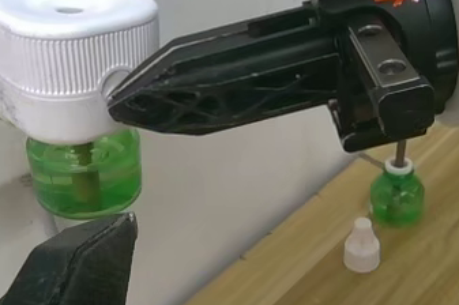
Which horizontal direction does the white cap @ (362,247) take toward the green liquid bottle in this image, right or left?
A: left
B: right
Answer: A: left
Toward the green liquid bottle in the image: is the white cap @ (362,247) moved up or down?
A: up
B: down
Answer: A: up
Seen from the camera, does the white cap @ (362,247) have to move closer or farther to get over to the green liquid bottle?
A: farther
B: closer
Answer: B: closer
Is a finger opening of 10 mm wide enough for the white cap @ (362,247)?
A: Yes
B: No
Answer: B: No
